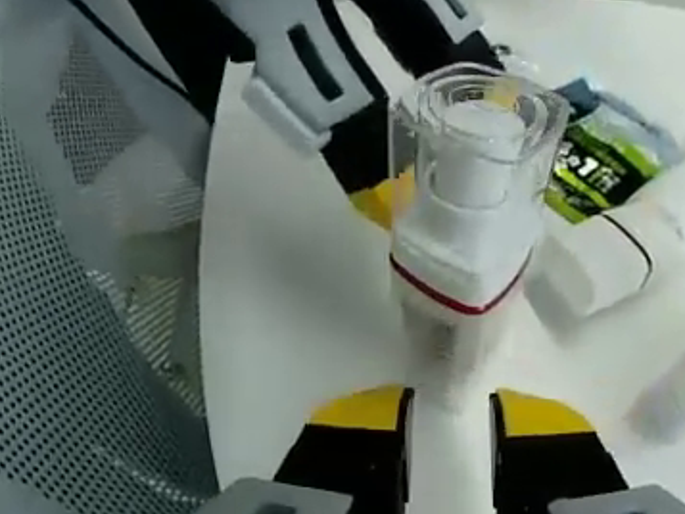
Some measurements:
- Depth-wise, which is further back, pixel column 444, row 277 or pixel column 238, row 342?
[A] pixel column 444, row 277
[B] pixel column 238, row 342
- [B]
- How far does pixel column 361, row 367 sit from pixel column 238, row 342?
[A] 10.1 centimeters
[B] 5.8 centimeters
- [B]
- Say the depth of pixel column 271, row 213.
[A] 43.0 centimeters
[B] 22.9 centimeters
- [B]
